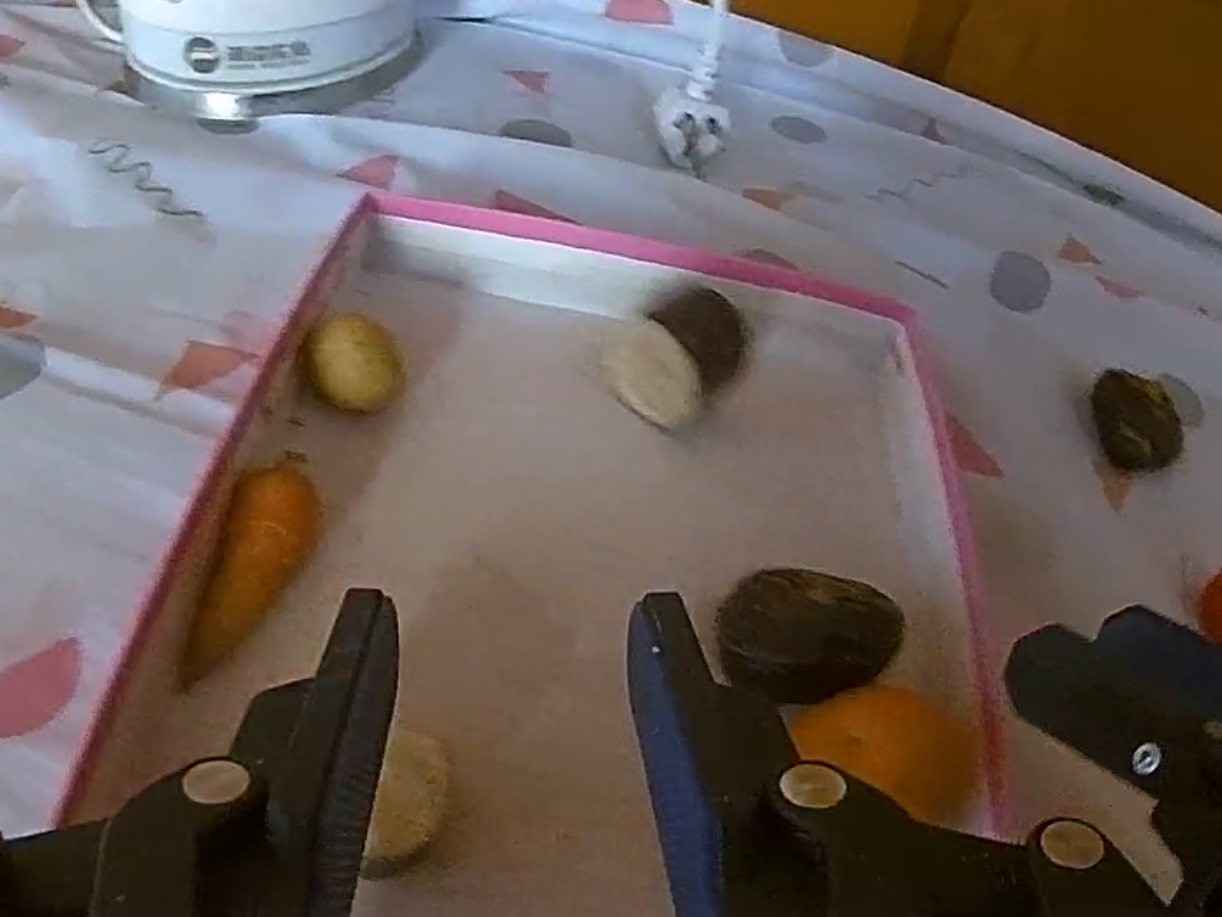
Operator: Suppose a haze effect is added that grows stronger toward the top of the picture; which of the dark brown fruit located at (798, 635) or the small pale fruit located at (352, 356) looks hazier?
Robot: the small pale fruit
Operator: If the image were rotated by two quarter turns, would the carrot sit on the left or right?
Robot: right
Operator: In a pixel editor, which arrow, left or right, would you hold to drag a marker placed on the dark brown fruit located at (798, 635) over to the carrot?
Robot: left
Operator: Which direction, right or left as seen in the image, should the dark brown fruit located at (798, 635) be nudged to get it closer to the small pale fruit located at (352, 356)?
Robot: left
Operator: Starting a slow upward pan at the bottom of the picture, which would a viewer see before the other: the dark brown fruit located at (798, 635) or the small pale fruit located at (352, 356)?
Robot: the dark brown fruit
